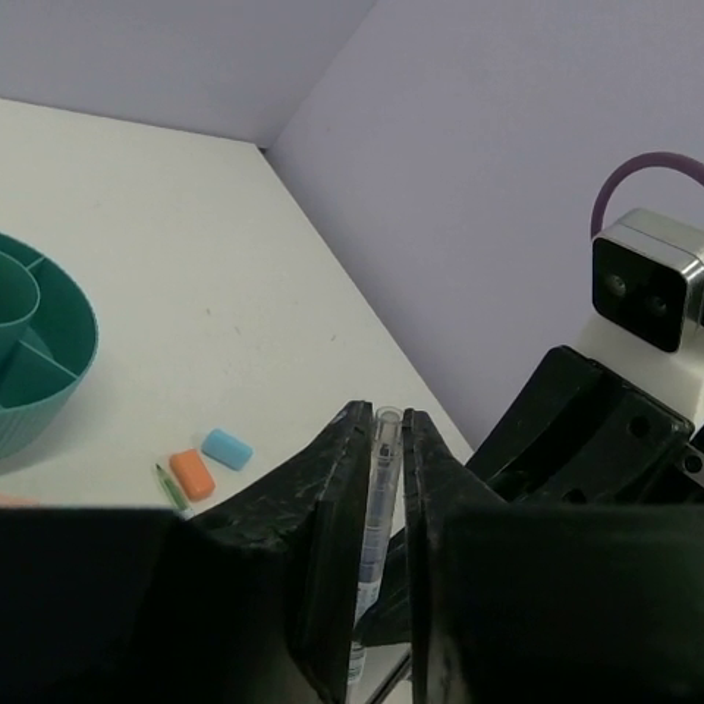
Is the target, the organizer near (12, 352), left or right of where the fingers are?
left
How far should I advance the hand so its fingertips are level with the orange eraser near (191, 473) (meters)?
about 0.144 meters
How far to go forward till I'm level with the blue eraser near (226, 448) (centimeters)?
about 18.0 centimeters
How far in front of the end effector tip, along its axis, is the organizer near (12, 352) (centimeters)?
about 14.6 centimeters
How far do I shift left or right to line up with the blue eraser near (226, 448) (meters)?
left: 0.157 meters
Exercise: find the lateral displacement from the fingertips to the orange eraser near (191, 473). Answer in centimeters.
left: 17.4 centimeters
